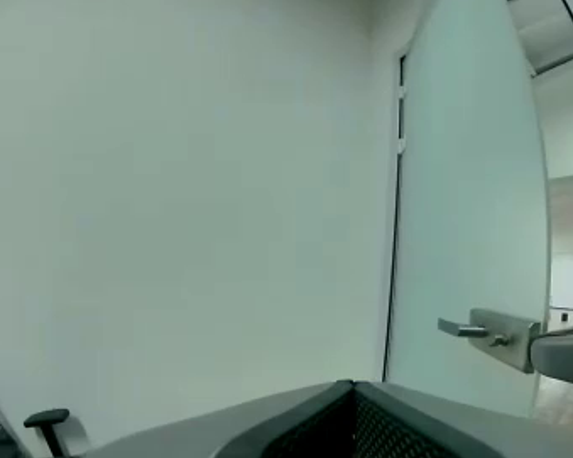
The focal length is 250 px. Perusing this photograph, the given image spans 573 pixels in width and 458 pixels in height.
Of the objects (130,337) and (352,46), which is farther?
(352,46)

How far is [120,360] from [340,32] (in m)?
1.77

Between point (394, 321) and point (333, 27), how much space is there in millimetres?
1523

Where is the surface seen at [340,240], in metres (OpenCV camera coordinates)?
(0.223, 0.047, 1.050)

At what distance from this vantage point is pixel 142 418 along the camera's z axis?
0.78 meters

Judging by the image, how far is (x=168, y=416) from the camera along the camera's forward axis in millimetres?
802

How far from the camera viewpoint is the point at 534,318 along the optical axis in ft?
0.71

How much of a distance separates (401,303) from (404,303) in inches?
0.70

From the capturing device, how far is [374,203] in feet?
3.66

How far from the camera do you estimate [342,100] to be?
1.15 meters

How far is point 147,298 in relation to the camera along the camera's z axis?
839 millimetres

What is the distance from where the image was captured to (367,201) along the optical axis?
1107 millimetres

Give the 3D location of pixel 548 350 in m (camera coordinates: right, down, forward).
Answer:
(0.161, 0.074, 0.094)

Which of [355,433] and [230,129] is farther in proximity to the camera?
[230,129]

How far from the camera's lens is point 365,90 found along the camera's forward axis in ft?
3.94

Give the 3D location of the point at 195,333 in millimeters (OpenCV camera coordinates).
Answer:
(-336, 359, 866)

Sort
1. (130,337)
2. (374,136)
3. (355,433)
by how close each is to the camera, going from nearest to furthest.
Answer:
1. (355,433)
2. (130,337)
3. (374,136)

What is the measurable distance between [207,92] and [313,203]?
611 millimetres

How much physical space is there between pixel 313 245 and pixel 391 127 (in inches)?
26.58

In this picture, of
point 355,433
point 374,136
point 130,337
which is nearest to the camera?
point 355,433

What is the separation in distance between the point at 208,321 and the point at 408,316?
0.77 meters

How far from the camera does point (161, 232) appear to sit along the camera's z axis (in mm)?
876
